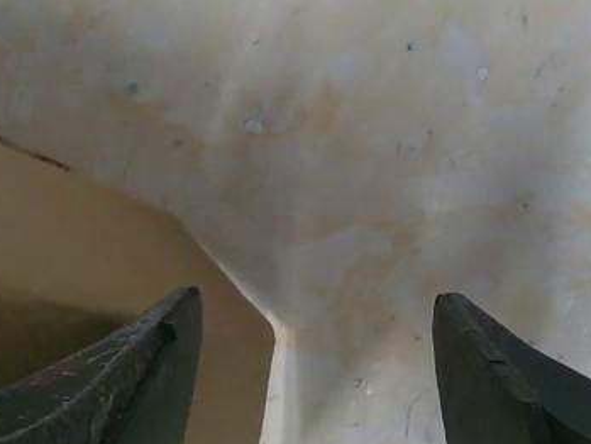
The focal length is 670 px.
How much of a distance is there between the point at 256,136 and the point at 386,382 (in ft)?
0.33

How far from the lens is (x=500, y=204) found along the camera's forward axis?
216 mm

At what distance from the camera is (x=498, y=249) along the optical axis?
0.710ft

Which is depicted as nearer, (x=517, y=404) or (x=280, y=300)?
(x=517, y=404)

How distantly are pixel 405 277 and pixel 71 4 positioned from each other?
0.17 meters

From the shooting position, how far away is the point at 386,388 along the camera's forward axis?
0.23m

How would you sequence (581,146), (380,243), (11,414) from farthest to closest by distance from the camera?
(380,243)
(581,146)
(11,414)

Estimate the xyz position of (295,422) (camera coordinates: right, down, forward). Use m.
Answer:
(0.000, 0.074, 0.245)

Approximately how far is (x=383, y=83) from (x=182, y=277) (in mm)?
94

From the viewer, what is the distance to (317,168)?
9.38 inches

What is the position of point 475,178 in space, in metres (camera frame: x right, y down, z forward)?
(0.060, -0.014, 0.218)

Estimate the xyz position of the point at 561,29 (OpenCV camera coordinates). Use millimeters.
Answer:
(85, -61, 207)

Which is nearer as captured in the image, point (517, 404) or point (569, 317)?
point (517, 404)

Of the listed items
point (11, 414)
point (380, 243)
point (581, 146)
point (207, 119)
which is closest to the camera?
point (11, 414)

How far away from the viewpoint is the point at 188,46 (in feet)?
0.84

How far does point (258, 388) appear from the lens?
0.748ft

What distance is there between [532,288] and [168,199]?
0.456 ft

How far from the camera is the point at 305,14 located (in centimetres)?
23.8

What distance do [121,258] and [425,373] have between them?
0.361 feet

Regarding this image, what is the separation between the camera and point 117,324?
158mm

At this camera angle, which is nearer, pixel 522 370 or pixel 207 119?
pixel 522 370

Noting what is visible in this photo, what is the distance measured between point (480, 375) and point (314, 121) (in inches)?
5.84

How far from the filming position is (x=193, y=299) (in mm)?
143
